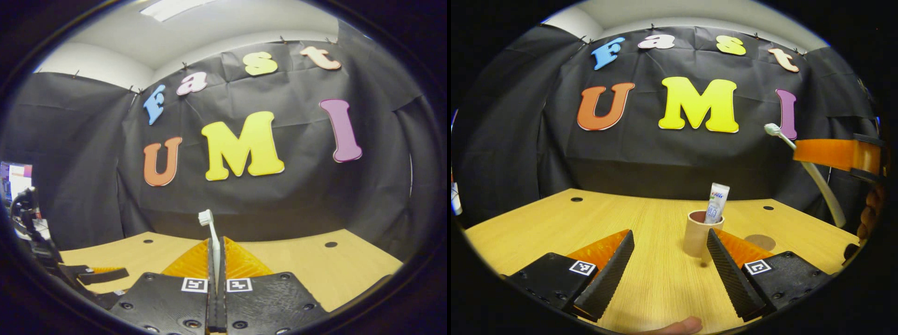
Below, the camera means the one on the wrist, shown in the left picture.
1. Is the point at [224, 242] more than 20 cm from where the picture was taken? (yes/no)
no
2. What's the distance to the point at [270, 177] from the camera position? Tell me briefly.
The camera is 59.6 cm from the point at [270, 177].
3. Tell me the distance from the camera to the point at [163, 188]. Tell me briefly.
Approximately 82.1 cm.
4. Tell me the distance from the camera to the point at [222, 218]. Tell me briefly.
Maybe 66.7 cm.
